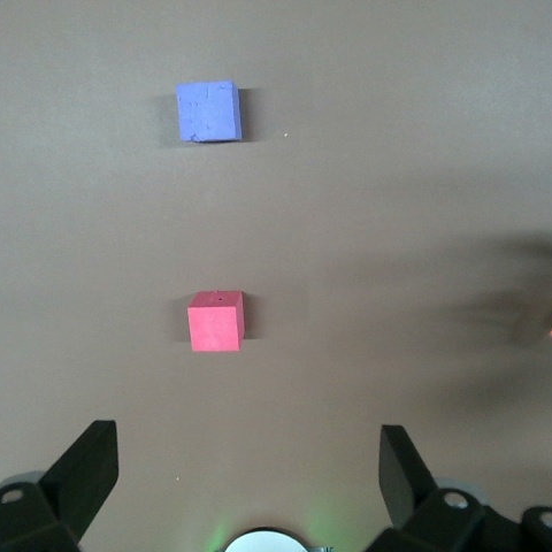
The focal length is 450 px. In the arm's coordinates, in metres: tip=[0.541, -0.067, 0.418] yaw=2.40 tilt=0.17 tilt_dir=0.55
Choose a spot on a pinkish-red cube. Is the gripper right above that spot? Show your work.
Pinkish-red cube: pixel (213, 311)
Where the gripper would land: (283, 248)
Gap right in the image ≈ -0.084 m
Gap up in the image ≈ -0.066 m
Image right, in the arm's axes = (cos(yaw), sin(yaw)) = (cos(2.40), sin(2.40)) = (-0.737, 0.675)
Image up, in the arm's axes = (-sin(yaw), cos(yaw)) = (-0.675, -0.737)
Move = gap right × image right + gap up × image up = -0.084 × (-0.737, 0.675) + (-0.066) × (-0.675, -0.737) = (0.106, -0.008) m
Goal = tip + move = (0.541, -0.067) + (0.106, -0.008) = (0.647, -0.075) m
Distance to move = √(0.106² + (-0.008)²) = 0.106 m
Lined up (within 0.02 m)? 0.106 ≥ 0.02, so no
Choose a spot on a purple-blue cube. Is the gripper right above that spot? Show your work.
Purple-blue cube: pixel (208, 104)
Where the gripper would land: (283, 248)
Gap right in the image ≈ -0.075 m
Gap up in the image ≈ 0.168 m
Image right, in the arm's axes = (cos(yaw), sin(yaw)) = (cos(2.40), sin(2.40)) = (-0.737, 0.675)
Image up, in the arm's axes = (-sin(yaw), cos(yaw)) = (-0.675, -0.737)
Move = gap right × image right + gap up × image up = -0.075 × (-0.737, 0.675) + 0.168 × (-0.675, -0.737) = (-0.058, -0.174) m
Goal = tip + move = (0.541, -0.067) + (-0.058, -0.174) = (0.483, -0.241) m
Distance to move = √((-0.058)² + (-0.174)²) = 0.183 m
Lined up (within 0.02 m)? 0.183 ≥ 0.02, so no
